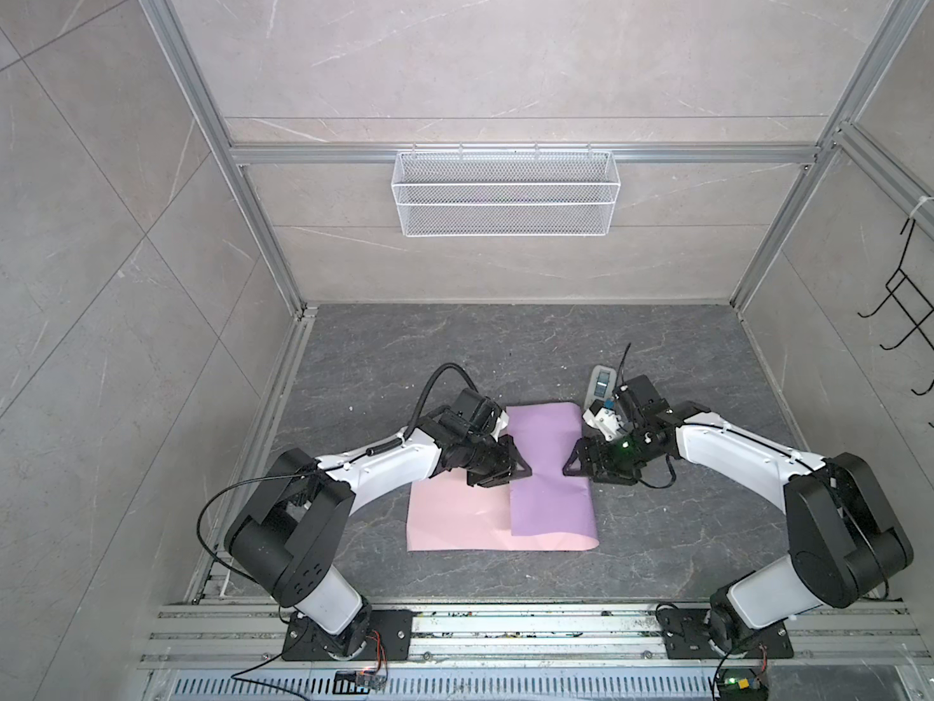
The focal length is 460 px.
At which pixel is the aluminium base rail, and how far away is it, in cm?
(196, 651), 75.7 cm
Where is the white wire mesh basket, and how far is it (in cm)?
(432, 201), 95.2 cm
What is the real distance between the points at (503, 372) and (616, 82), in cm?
63.0
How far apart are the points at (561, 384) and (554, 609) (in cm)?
45.8
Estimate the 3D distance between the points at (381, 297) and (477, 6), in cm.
71.7
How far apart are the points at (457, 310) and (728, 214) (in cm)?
68.7
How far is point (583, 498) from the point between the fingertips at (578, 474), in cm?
4.9
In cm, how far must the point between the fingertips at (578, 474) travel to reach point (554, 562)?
15.8
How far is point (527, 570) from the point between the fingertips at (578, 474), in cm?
19.0
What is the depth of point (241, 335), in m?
1.010
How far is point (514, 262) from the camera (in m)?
1.166
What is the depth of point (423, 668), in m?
0.725
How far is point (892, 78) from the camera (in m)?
0.811
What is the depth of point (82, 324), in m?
0.627
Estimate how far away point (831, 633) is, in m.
0.763
